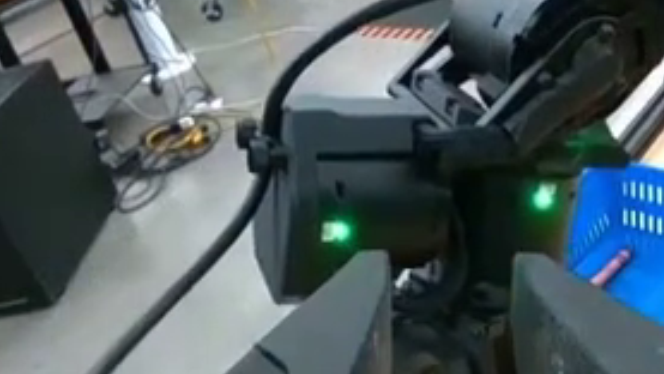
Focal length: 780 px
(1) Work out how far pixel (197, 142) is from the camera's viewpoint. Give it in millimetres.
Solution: Maybe 2984 millimetres.
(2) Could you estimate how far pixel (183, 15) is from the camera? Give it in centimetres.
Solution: Maybe 448.1 centimetres.
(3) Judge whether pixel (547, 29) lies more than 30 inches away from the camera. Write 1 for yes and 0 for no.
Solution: 0
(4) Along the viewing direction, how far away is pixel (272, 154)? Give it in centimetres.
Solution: 28.6 centimetres.
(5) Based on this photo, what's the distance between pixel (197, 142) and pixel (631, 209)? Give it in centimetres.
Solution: Approximately 252.9 centimetres.
